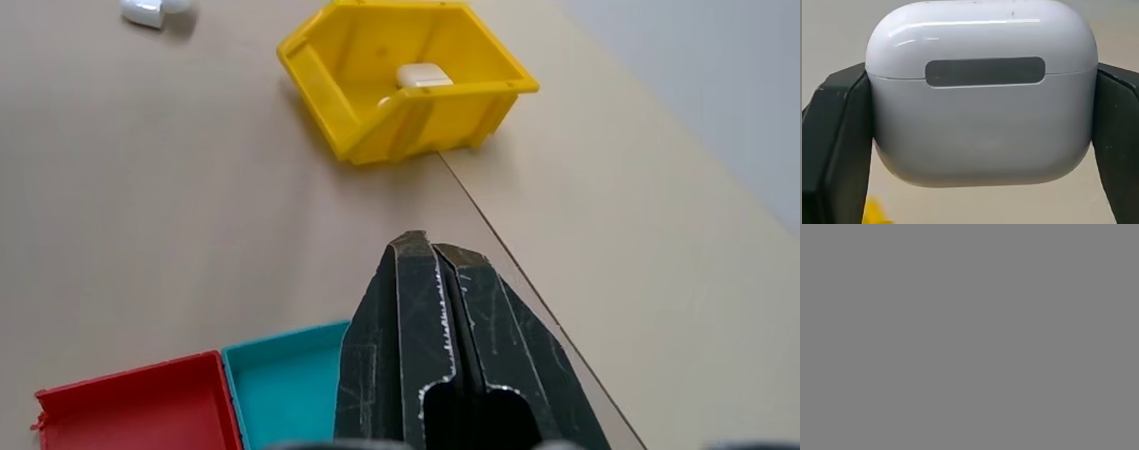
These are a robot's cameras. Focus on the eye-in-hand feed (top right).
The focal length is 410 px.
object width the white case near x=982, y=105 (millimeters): 47
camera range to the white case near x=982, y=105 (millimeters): 85
